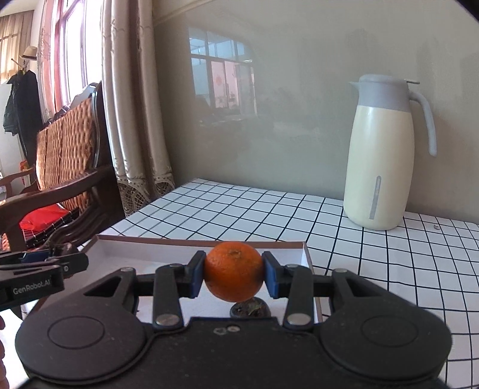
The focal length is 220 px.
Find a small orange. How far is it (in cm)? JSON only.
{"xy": [233, 265], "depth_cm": 11.4}
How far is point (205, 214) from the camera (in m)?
0.467
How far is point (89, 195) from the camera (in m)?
0.706
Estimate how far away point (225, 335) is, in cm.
5.1
